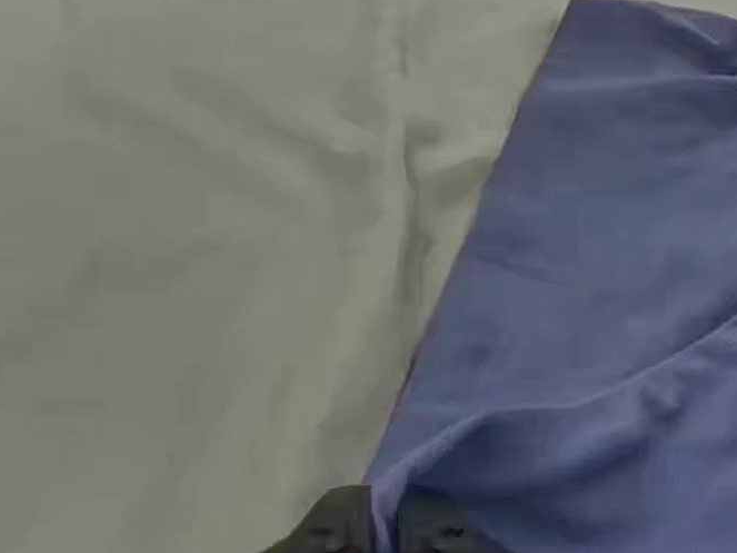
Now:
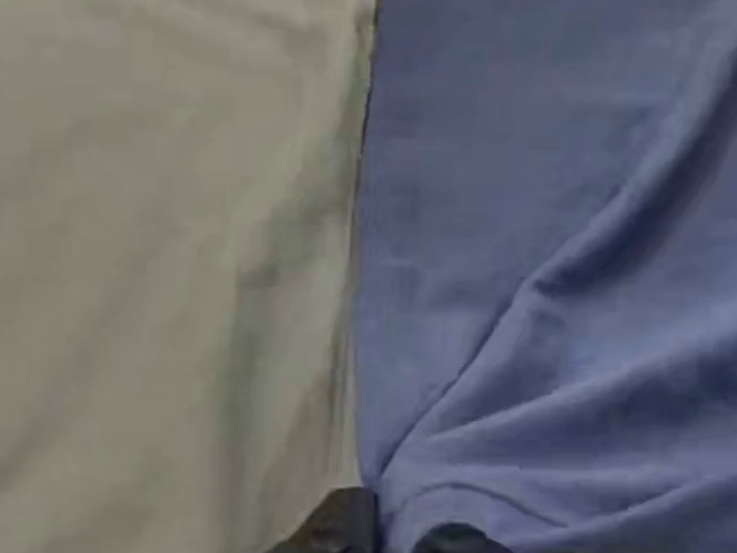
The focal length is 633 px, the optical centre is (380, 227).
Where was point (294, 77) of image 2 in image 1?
[339, 200]
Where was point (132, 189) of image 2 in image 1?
[165, 342]
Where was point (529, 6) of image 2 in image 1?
[586, 111]
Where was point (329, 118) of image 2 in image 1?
[384, 256]
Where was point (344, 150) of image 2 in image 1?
[405, 299]
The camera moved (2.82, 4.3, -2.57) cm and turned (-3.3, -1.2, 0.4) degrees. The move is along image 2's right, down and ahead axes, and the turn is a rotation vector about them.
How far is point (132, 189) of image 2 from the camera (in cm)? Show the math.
Match in image 1: (165, 342)
Lens distortion: too large to triangulate
Depth by eye ≈ 23.8 cm
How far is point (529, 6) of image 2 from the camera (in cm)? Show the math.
Match in image 1: (586, 111)
Lens distortion: too large to triangulate
Depth by eye ≈ 31.9 cm
